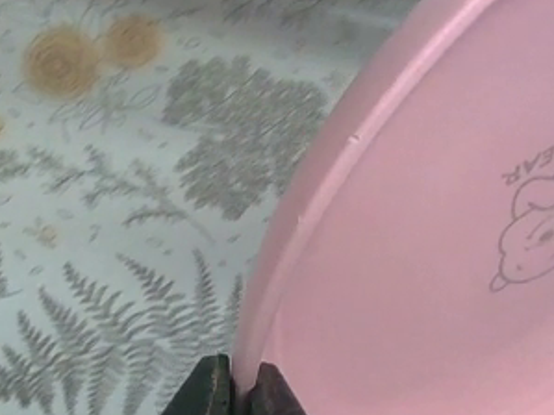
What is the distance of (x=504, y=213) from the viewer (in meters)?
0.166

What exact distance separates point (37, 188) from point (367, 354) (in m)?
0.280

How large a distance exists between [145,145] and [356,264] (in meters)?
0.279

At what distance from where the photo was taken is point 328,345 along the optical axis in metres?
0.157

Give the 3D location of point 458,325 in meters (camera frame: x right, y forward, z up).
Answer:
(0.046, 0.183, -0.030)

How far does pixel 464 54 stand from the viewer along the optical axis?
0.133 metres

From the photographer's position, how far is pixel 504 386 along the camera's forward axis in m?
0.208

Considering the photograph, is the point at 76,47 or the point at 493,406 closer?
the point at 493,406

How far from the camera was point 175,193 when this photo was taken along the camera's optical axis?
40.8 centimetres

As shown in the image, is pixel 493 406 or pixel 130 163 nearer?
pixel 493 406

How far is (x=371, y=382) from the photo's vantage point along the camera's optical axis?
0.577 ft

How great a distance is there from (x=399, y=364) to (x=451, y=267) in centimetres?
2.9

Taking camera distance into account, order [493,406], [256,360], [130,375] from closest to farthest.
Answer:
1. [256,360]
2. [493,406]
3. [130,375]

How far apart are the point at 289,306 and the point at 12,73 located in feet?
1.031

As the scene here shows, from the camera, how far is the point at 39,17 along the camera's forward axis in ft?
1.330

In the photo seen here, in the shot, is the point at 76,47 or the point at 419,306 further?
the point at 76,47

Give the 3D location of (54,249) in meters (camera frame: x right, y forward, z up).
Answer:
(-0.123, 0.398, -0.023)

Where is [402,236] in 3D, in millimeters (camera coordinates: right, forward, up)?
(26, 152, -6)

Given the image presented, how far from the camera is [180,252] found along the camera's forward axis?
1.333 feet

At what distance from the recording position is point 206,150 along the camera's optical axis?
1.349 ft

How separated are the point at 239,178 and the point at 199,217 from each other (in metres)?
0.032

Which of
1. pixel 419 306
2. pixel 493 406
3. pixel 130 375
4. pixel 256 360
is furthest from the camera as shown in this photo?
pixel 130 375

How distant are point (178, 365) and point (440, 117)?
0.297 metres
